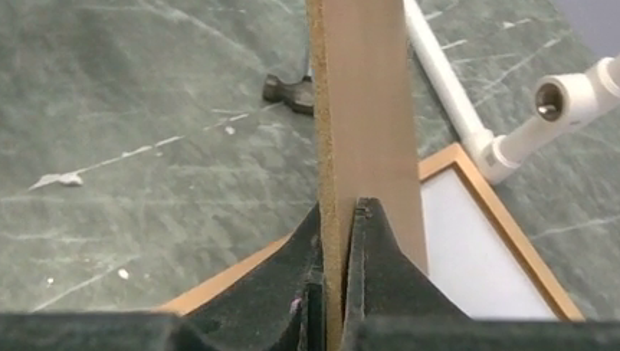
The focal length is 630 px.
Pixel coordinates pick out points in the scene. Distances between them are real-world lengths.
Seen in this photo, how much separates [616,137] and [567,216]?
14.0 cm

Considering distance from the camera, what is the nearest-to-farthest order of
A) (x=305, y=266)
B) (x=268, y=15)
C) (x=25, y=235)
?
(x=305, y=266) < (x=25, y=235) < (x=268, y=15)

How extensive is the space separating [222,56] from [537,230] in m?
0.333

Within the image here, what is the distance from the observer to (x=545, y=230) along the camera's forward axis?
1.906ft

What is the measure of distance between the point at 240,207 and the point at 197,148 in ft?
0.195

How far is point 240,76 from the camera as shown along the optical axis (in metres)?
0.552

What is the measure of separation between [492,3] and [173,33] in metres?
0.367

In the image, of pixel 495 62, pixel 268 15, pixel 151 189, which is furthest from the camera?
pixel 495 62

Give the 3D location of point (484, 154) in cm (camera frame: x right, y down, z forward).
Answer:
(15.8, -1.9, 55.3)

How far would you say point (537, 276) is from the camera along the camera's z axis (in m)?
0.536

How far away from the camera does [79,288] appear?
17.44 inches

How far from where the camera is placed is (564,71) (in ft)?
2.240

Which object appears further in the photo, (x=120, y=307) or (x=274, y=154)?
(x=274, y=154)

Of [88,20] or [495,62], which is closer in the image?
[88,20]

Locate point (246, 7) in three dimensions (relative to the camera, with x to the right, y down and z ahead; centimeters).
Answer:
(-5.8, -15.7, 58.4)

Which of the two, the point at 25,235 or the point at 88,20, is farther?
the point at 88,20

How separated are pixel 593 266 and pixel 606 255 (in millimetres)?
23

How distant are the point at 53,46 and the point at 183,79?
10.2 cm

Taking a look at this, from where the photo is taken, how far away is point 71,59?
0.510 metres

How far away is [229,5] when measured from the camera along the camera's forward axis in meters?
0.581

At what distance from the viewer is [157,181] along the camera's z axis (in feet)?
1.606

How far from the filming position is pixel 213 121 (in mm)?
526

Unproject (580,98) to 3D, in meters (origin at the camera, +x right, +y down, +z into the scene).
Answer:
(0.190, -0.054, 0.419)
